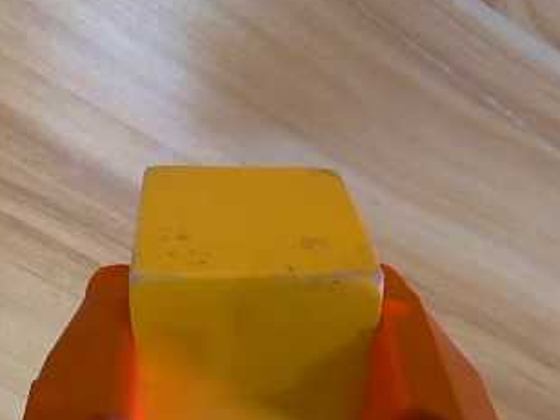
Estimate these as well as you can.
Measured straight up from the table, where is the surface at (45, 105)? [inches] 0.0
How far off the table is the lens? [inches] 7.7
